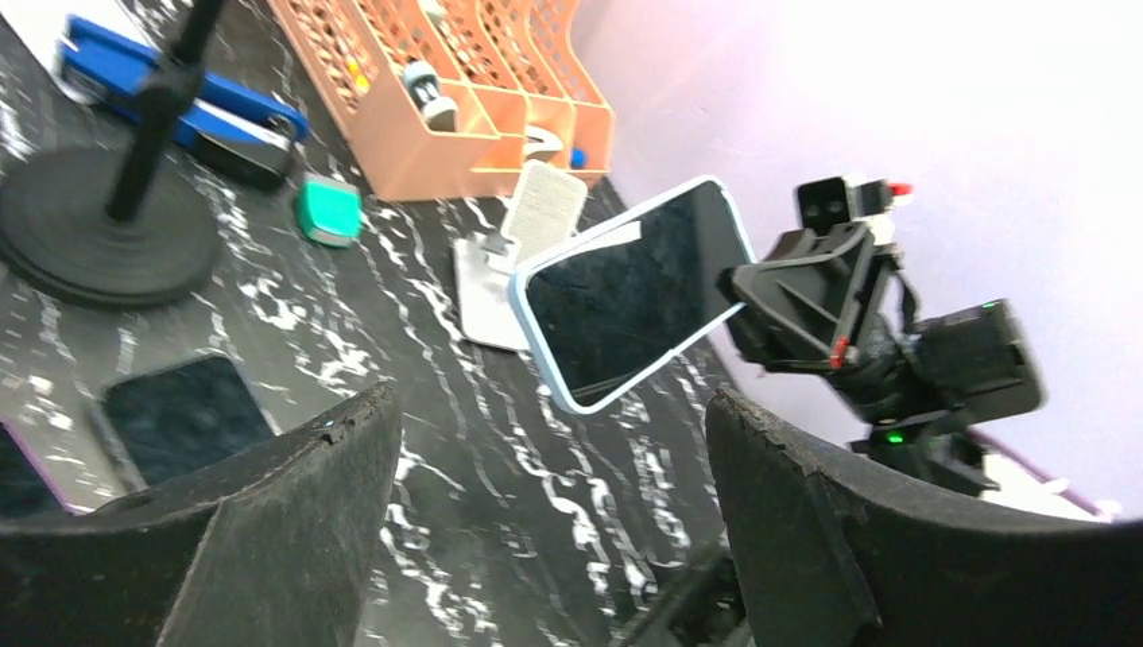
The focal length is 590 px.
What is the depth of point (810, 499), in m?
0.087
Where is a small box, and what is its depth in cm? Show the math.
Pixel: (326, 196)
Endpoints: (297, 203), (360, 220)
Span in the image = sqrt((360 - 297)**2 + (220 - 203)**2) = 65 px
Real span ~ 4.7 cm
Distance from the camera = focal length * real span / span in the image = 590 * 4.7 / 65 = 42.7 cm
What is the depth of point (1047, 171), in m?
0.570
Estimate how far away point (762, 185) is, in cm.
73.5
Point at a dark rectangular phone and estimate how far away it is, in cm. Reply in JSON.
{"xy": [30, 499], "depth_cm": 26.1}
